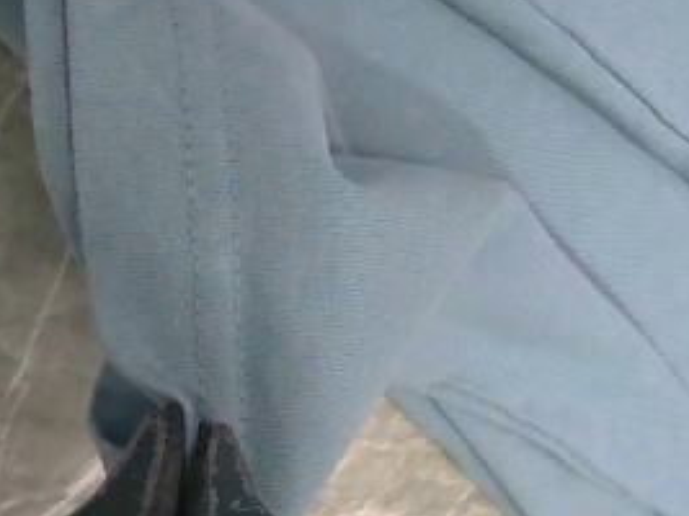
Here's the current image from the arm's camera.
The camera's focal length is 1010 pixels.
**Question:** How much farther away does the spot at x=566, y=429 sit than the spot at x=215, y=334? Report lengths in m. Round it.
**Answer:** 0.13

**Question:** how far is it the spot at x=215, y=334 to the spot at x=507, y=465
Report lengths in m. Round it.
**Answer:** 0.15

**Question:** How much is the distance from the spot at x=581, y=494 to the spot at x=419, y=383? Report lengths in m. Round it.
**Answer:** 0.09

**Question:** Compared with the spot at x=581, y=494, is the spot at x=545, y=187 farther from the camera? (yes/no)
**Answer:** No

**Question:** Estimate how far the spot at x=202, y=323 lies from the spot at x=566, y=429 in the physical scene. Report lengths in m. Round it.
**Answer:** 0.16

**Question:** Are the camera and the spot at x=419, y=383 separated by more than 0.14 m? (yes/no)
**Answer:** Yes

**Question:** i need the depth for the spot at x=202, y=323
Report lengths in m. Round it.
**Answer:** 0.17

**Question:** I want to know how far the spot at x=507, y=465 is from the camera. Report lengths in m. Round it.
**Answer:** 0.30

